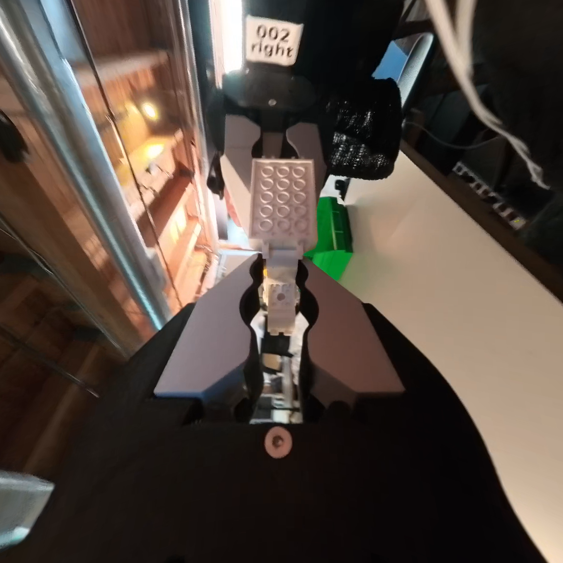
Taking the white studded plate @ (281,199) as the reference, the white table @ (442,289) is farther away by 18.4 cm.
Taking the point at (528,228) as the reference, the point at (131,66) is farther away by 290.2 cm.
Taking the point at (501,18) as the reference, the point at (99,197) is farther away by 218.5 cm.
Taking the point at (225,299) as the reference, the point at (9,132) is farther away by 146.4 cm.
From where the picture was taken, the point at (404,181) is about 40.1 cm away.
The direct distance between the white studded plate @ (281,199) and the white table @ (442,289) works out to 28.0 cm.
